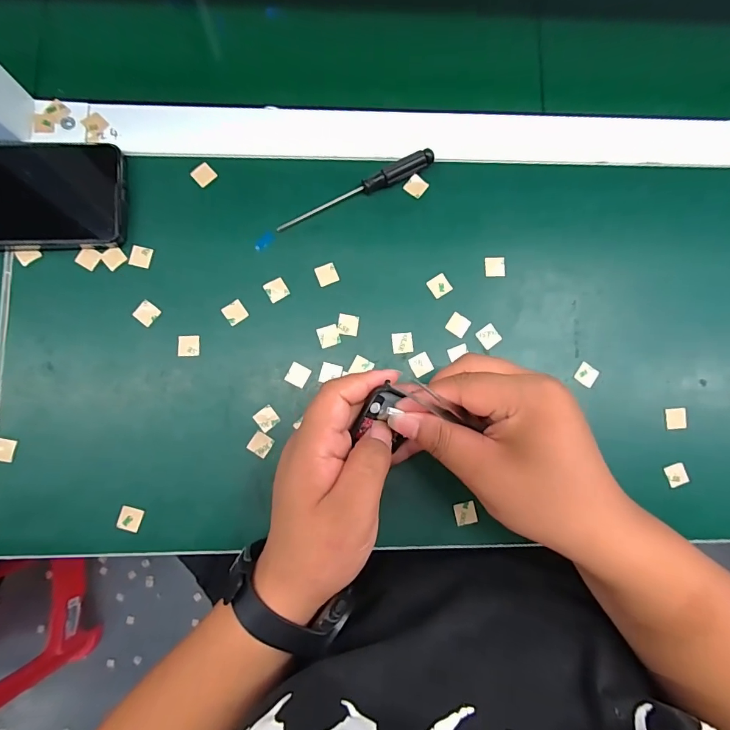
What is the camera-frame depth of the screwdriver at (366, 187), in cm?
31.6
